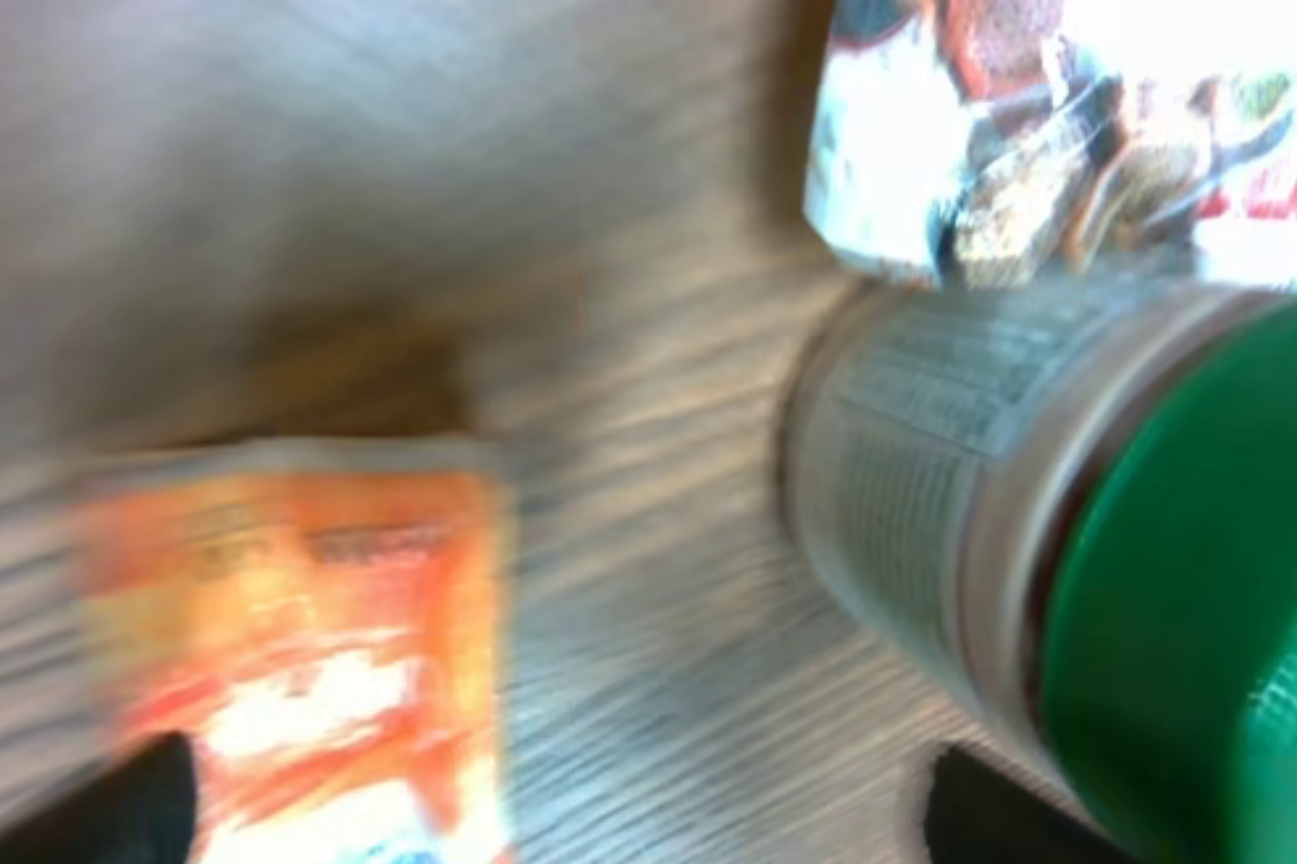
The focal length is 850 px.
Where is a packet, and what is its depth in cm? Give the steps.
Pixel: (292, 555)
Edge pixels: (113, 699), (493, 690)
Size in the image = √((493 − 113)² + (699 − 690)²) = 380 px
True size ≈ 4.9 cm
Depth = focal length × true size ÷ size in the image = 850 × 4.9 ÷ 380 = 11.0 cm
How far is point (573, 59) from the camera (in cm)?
12.1
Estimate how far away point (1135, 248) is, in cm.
11.2
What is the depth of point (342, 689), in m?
0.114
